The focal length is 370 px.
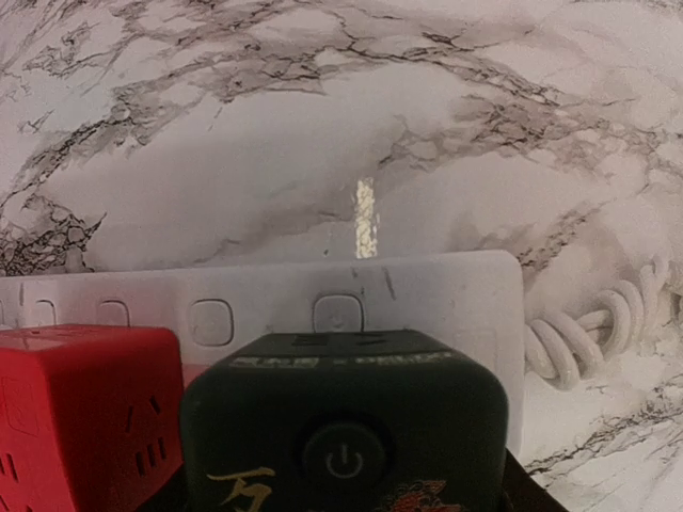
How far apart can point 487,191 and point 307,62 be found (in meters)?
0.097

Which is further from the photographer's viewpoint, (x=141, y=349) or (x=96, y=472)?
(x=141, y=349)

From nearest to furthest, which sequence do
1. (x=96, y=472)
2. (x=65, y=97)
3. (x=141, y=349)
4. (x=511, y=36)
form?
(x=96, y=472)
(x=141, y=349)
(x=511, y=36)
(x=65, y=97)

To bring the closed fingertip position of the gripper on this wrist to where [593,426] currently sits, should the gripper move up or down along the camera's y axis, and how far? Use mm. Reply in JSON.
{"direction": "down", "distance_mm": 27}

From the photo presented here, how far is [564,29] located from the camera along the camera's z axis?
14.3 cm

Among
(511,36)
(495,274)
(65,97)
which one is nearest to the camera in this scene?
(495,274)

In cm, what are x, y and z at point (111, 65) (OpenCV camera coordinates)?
(-12.6, -10.7, 16.5)

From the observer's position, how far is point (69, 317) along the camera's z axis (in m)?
0.127

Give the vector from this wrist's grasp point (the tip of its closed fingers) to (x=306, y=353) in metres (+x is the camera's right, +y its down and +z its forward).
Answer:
(-0.007, -0.031, -0.019)

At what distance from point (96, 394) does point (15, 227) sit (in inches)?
6.53

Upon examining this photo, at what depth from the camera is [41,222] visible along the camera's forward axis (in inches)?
6.31

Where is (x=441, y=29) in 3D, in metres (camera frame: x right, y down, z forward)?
(0.051, -0.107, 0.148)

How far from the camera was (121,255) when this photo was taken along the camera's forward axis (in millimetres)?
153

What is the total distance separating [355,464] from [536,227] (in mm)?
125

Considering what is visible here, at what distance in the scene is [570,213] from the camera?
13.6 cm

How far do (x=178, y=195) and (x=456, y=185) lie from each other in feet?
0.389

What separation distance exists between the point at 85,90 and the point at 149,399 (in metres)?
0.178

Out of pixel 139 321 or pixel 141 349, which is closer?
pixel 141 349

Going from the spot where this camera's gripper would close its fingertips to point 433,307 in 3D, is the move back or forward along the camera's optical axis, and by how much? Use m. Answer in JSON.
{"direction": "forward", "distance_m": 0.025}

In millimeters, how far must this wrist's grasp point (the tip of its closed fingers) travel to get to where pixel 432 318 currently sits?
50

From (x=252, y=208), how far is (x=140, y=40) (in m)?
0.128

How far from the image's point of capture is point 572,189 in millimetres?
137

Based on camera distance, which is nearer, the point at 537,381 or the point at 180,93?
the point at 537,381

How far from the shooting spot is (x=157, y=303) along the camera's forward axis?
0.126 meters

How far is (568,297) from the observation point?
0.133 meters

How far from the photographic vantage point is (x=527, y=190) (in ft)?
0.455

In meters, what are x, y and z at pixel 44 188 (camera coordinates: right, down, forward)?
(-0.164, -0.037, 0.162)
